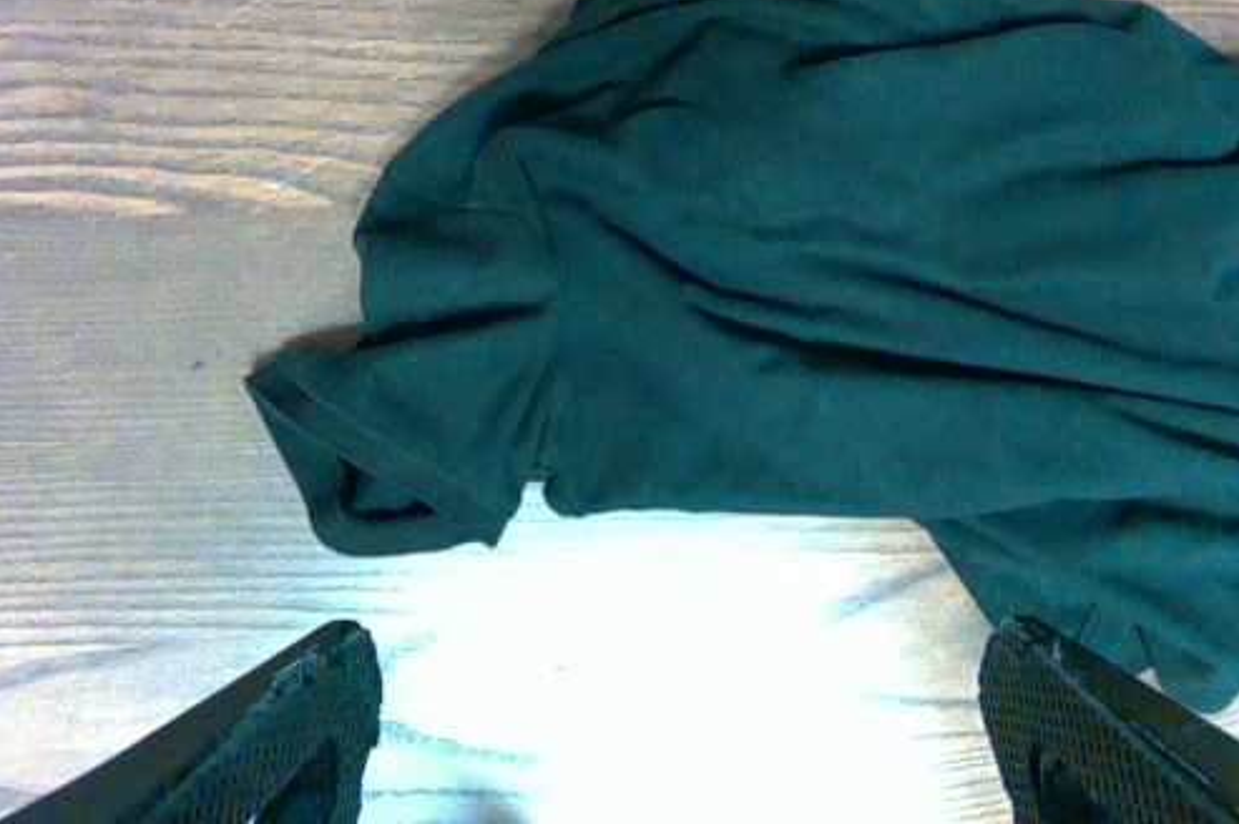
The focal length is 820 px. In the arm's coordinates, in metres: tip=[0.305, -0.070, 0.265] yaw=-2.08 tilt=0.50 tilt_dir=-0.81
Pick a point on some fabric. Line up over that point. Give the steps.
Fabric: pixel (843, 249)
Spot straight below the gripper: (582, 461)
Gap right in the image: about 0.114 m
Gap up in the image: about 0.095 m
Image right, in the arm's axes = (cos(yaw), sin(yaw)) = (cos(-2.08), sin(-2.08)) = (-0.487, -0.873)
Image up, in the arm's axes = (-sin(yaw), cos(yaw)) = (0.873, -0.487)
Move = gap right * image right + gap up * image up = 0.114 * (-0.487, -0.873) + 0.095 * (0.873, -0.487) = (0.027, -0.146) m
New position = tip + move = (0.305, -0.070) + (0.027, -0.146) = (0.332, -0.216) m
Distance to move = sqrt(0.027^2 + (-0.146)^2) = 0.148 m
Lined up before the move (within 0.02 m)? 0.148 >= 0.02, so no
